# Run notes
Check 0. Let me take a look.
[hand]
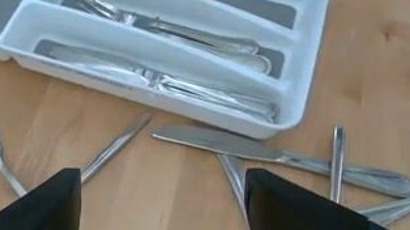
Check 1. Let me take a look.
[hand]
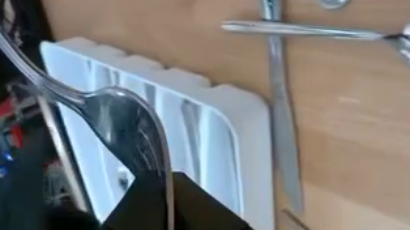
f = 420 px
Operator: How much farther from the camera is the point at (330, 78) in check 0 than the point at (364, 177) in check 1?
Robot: 5.1 in
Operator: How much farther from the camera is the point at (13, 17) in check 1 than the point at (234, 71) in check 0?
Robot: 7.3 in
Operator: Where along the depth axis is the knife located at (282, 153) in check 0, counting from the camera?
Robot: 14.7 in
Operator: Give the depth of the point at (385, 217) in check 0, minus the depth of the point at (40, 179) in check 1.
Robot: 7.7 in
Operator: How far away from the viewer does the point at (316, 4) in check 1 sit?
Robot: 10.0 in
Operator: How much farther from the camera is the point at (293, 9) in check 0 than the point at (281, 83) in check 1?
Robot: 5.7 in
